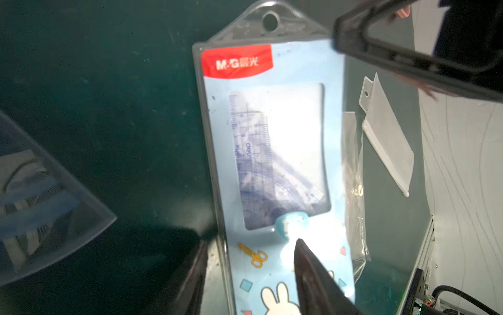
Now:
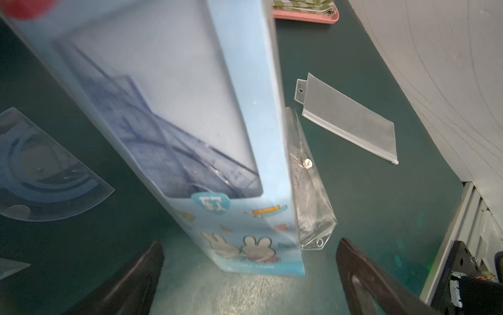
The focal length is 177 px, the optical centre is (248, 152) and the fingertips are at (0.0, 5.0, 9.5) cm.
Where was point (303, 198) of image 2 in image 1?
[352, 222]
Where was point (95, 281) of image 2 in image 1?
out of view
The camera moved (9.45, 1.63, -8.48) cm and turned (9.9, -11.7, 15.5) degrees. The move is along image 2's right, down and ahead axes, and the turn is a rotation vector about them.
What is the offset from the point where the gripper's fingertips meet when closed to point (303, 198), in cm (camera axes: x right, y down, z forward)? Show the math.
In image 1: (352, 222)
Lens distortion: small
With the camera's turn undone = (352, 222) rotated by (-9.9, 11.7, -15.5) degrees = (445, 231)
Shift in x = 445 - 303 = 142 px
Pixels from centre = 445 - 248 = 197 px
Depth = (focal length * move right - pixels from centre * move ahead) / shift = (177 * 9.45 - 197 * (-8.48)) / 142 = (1672.65 - (-1670.56)) / 142 = 3343.21 / 142 = 23.5 cm
Right of the camera: about 7.3 cm
Down from the camera: about 5.7 cm
From the fingertips = (right, down, depth) - fingertips = (7.3, 5.7, 23.5) - (0.0, 5.0, 9.5) = (7.3, 0.7, 14.0) cm
Is that point where the fingertips would close? no
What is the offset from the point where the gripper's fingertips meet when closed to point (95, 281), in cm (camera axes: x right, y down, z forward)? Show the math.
In image 1: out of view, so can't triangulate
Estimated depth: about 14.1 cm
Right of the camera: about -12.3 cm
Down from the camera: about 9.7 cm
From the fingertips = (right, down, depth) - fingertips = (-12.3, 9.7, 14.1) - (0.0, 5.0, 9.5) = (-12.3, 4.7, 4.6) cm
Is that point where the fingertips would close? no
